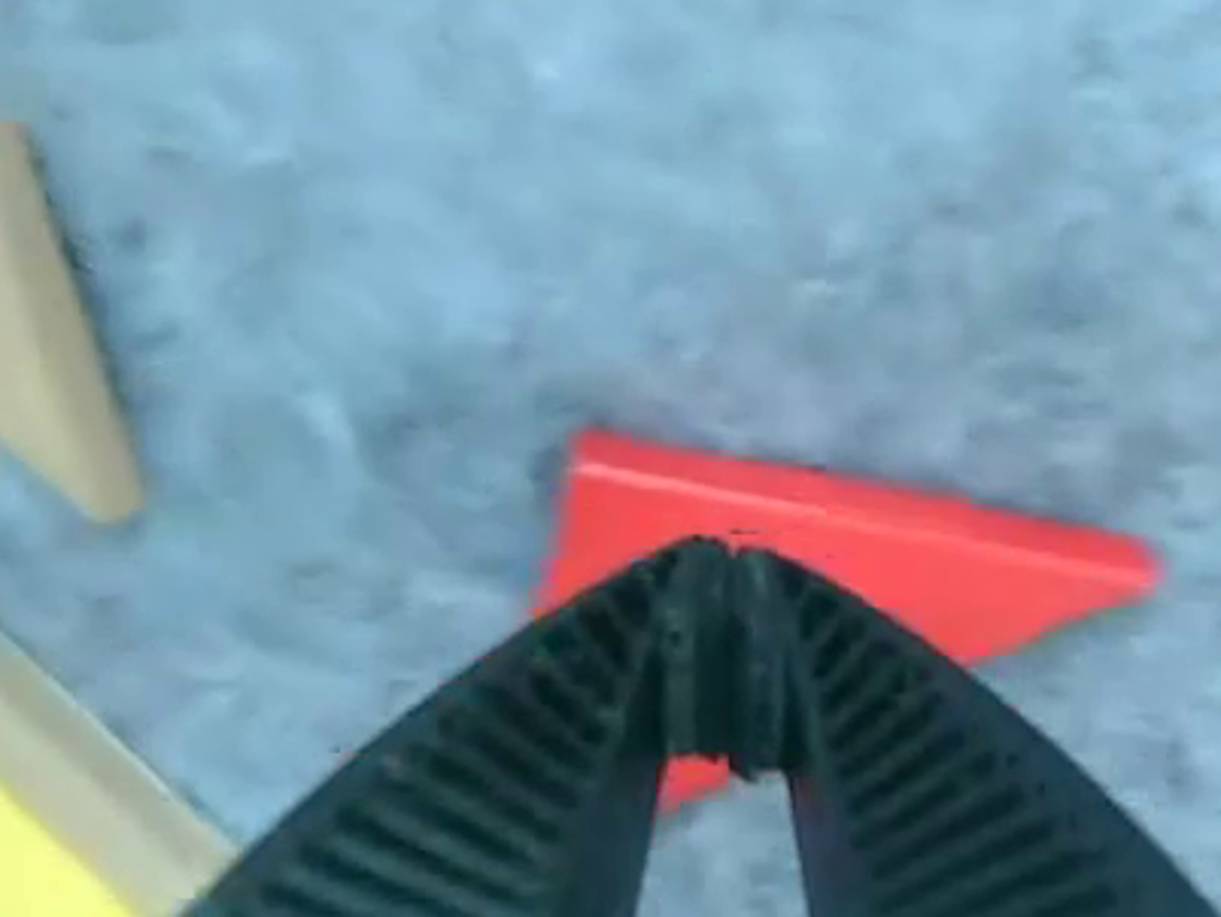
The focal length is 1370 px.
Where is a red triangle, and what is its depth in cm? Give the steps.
Position in the image: (870, 538)
Edge pixels: (561, 520), (1149, 591)
Size in pixels = sqrt((1149 - 561)^2 + (591 - 520)^2) = 592 px
True size ≈ 6.8 cm
Distance from the camera = focal length * true size / size in pixels = 1370 * 6.8 / 592 = 15.7 cm
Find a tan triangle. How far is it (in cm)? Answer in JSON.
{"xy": [4, 320], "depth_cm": 16.2}
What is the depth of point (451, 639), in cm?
17.5
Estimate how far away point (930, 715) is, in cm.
10.3
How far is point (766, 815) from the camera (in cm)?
17.7
